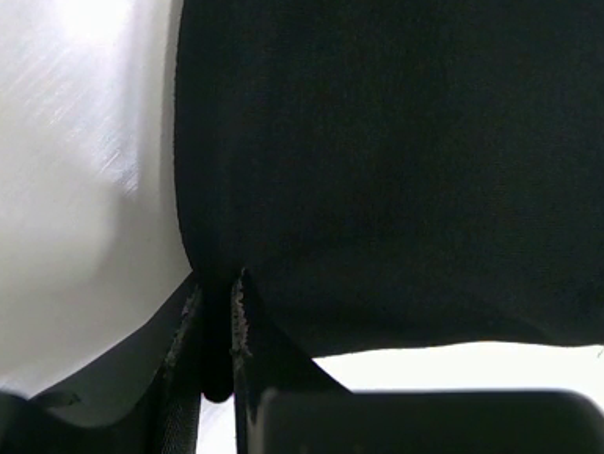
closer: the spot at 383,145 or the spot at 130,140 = the spot at 130,140
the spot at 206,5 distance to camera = 0.12 metres
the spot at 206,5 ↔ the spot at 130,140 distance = 0.03 metres
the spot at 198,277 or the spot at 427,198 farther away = the spot at 427,198
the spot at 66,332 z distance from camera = 0.13 metres
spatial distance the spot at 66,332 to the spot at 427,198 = 0.10 metres
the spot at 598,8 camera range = 0.19 metres
